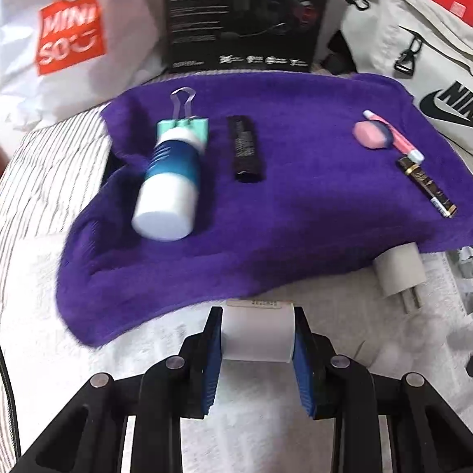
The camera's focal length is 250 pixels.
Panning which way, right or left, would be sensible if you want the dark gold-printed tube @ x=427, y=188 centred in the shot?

Right

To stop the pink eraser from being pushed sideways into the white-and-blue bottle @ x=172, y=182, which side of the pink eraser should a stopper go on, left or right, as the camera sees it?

Left

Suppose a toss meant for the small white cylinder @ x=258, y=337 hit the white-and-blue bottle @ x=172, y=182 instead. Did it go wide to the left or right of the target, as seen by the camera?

Left

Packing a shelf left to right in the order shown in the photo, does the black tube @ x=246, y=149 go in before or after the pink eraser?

Before

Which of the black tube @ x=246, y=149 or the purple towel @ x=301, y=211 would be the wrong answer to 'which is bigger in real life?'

The black tube

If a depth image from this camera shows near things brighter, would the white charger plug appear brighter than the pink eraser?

Yes

